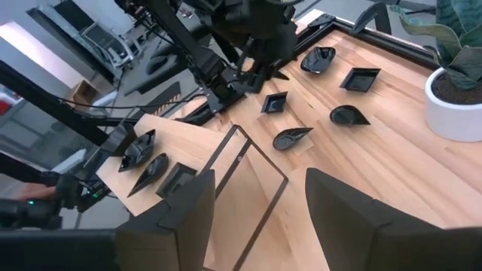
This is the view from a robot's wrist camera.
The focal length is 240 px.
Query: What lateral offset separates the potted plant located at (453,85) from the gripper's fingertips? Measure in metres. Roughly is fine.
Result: 0.29 metres to the right.
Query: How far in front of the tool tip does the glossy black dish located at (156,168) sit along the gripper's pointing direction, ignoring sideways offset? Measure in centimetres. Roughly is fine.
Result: 29 centimetres.
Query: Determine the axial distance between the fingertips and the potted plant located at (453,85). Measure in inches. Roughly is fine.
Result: 10 inches.
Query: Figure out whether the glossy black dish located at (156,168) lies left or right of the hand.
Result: Left.
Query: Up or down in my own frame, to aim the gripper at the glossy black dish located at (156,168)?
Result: Down.
